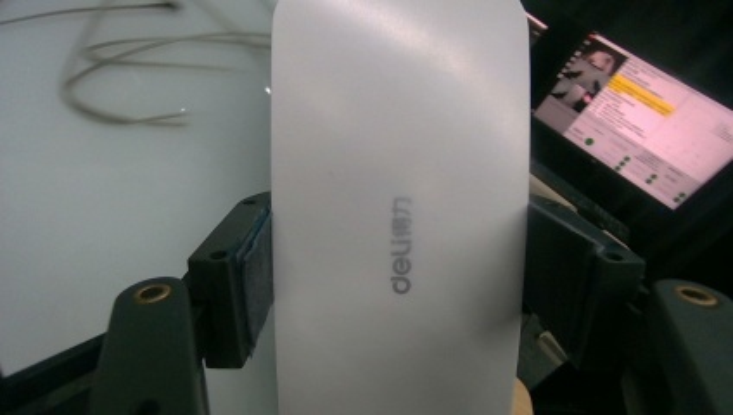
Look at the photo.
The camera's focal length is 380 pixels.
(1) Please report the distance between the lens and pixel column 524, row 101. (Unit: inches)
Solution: 3.6 in
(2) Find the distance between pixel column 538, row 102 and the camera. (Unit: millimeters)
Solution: 1432 mm
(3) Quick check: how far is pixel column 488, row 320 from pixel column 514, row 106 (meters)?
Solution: 0.052 m
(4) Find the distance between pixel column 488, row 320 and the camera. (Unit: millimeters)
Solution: 92 mm
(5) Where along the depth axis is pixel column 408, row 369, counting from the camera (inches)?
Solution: 3.6 in
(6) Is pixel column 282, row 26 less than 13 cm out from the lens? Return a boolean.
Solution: True
